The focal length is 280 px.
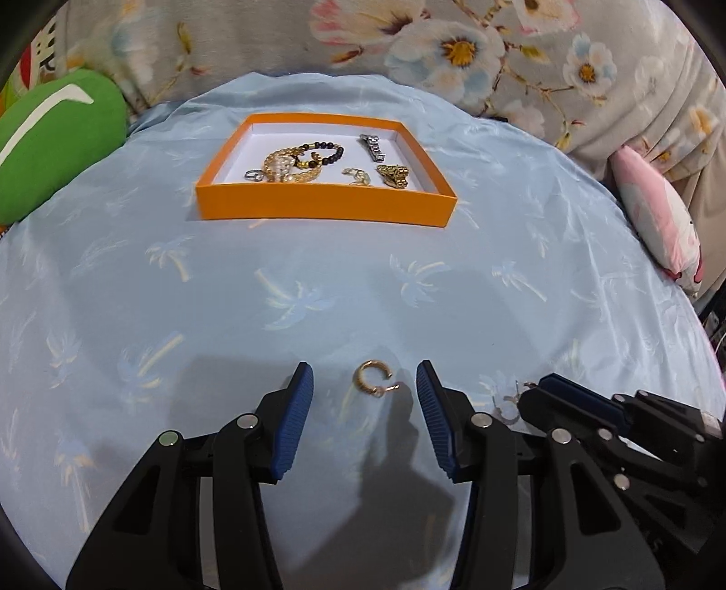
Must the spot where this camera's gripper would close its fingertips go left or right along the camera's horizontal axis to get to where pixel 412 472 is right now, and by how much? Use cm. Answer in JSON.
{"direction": "right", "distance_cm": 2.2}

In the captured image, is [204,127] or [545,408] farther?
[204,127]

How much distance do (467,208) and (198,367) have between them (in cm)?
26.7

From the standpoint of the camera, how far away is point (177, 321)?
132 mm

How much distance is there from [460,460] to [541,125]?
2.250 ft

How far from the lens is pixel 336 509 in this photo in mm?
90

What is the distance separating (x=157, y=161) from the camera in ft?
0.77

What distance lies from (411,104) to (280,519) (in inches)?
18.75

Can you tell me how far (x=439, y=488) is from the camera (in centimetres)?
10.1

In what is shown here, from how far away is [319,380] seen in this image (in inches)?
5.04

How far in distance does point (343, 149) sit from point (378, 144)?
0.151ft

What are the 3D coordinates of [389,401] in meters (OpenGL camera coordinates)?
(0.012, -0.051, -0.126)

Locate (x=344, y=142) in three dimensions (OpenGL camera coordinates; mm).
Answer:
(-24, 193, -318)

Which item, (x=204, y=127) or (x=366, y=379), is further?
(x=204, y=127)

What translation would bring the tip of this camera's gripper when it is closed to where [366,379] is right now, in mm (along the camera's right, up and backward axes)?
(2, -7, -2)

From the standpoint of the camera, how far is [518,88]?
1.259ft

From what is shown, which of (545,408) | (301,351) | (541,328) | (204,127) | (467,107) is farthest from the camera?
(467,107)

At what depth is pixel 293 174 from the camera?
0.23 meters

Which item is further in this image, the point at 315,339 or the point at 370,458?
the point at 315,339

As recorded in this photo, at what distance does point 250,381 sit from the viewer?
12.1cm

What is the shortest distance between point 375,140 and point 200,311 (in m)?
0.28

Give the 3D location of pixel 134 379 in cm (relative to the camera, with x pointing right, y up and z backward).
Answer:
(-12.0, -4.4, -10.4)

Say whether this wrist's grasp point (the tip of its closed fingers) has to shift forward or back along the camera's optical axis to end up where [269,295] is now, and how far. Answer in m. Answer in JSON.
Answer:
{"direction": "forward", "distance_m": 0.025}

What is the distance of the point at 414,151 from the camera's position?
28.8 cm

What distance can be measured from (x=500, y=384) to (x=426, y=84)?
1.669 feet

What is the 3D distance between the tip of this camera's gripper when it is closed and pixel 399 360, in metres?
0.02

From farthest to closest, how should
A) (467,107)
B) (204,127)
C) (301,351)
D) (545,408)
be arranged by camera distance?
(467,107), (204,127), (301,351), (545,408)
